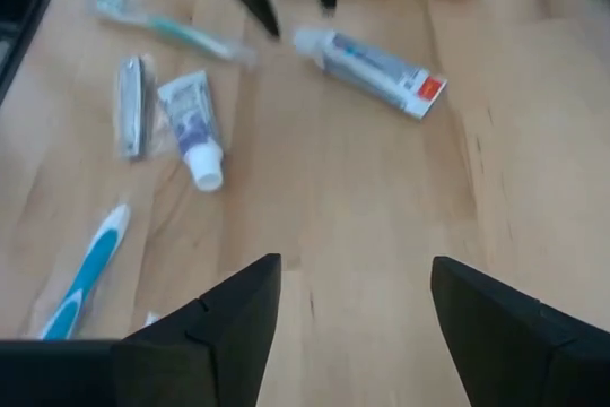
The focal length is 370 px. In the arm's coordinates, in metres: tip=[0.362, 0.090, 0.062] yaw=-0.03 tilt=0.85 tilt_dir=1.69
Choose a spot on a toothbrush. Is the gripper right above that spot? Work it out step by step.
Toothbrush: at (85, 271)
Spot straight below the gripper: (376, 316)
Error right in the image ≈ -0.156 m
Error up in the image ≈ 0.024 m
Image right, in the arm's axes = (cos(yaw), sin(yaw)) = (cos(-0.03), sin(-0.03)) = (1.000, -0.030)
Image up, in the arm's axes = (-sin(yaw), cos(yaw)) = (0.030, 1.000)
Move = error right × image right + error up × image up = -0.156 × (1.000, -0.030) + 0.024 × (0.030, 1.000) = (-0.155, 0.029) m
Target = tip + move = (0.362, 0.090) + (-0.155, 0.029) = (0.207, 0.119) m
Distance to move = √((-0.155)² + 0.029²) = 0.158 m
Lined up (within 0.02 m)? 0.158 ≥ 0.02, so no
